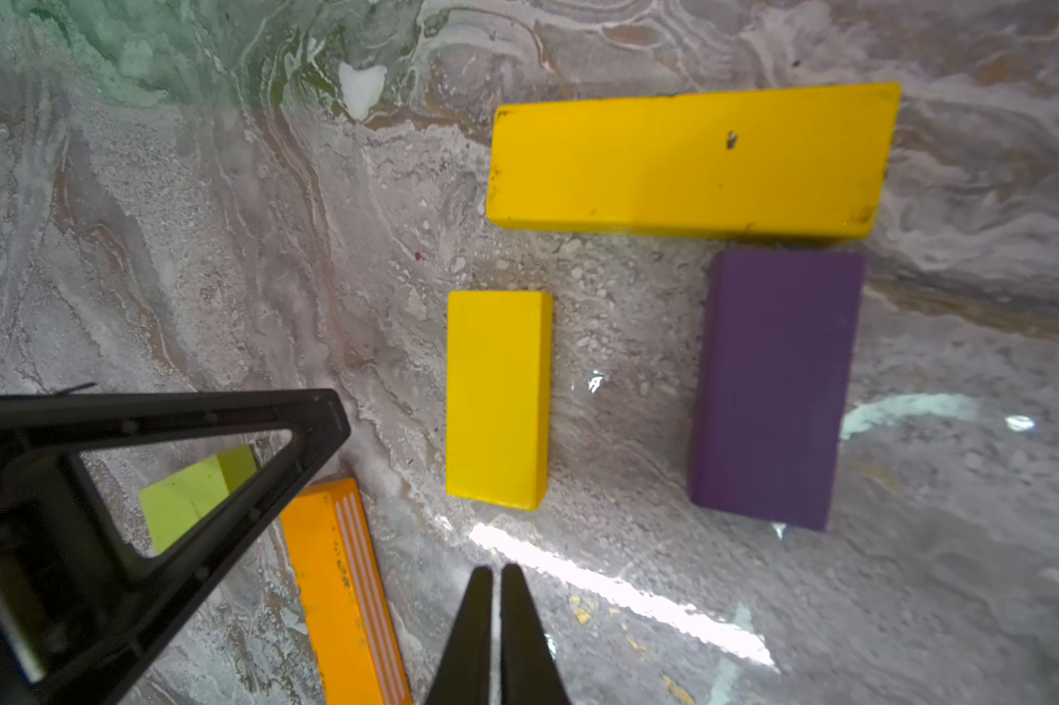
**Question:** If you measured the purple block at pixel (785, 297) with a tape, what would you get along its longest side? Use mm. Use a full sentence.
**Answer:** The overall length of the purple block at pixel (785, 297) works out to 59 millimetres.

